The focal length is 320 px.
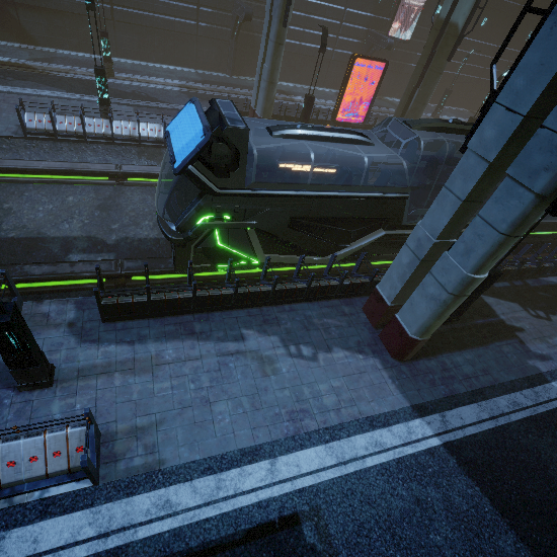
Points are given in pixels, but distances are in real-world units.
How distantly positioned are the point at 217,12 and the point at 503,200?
27742 mm

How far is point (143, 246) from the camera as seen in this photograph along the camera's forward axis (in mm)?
12596

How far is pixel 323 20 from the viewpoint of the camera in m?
27.9

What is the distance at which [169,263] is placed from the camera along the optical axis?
11236mm

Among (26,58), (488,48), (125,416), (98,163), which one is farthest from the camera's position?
(488,48)

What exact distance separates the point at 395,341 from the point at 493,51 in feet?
131

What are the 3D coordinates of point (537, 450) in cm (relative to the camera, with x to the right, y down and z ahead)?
(696, 465, 891)

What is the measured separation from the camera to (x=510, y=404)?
9.80 meters

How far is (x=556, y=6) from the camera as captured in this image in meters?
5.77

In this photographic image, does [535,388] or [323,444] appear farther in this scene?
[535,388]

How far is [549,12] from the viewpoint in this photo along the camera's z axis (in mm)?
6128

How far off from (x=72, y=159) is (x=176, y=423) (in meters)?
14.1

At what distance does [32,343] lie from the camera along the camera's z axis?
6.31 metres

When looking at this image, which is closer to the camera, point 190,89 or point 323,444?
point 323,444

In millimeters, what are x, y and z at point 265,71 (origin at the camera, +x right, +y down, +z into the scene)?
(-724, -11045, 17704)

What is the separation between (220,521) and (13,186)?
15124 millimetres

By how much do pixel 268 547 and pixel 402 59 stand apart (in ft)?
128

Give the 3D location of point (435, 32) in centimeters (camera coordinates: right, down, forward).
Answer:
(947, -1482, 2055)

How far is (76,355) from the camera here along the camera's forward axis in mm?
7771

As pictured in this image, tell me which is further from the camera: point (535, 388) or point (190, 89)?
point (190, 89)

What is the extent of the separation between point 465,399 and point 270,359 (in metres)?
5.81

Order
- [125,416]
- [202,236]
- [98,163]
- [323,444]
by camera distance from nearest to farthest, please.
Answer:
[125,416] < [323,444] < [202,236] < [98,163]

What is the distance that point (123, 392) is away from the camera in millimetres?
7416
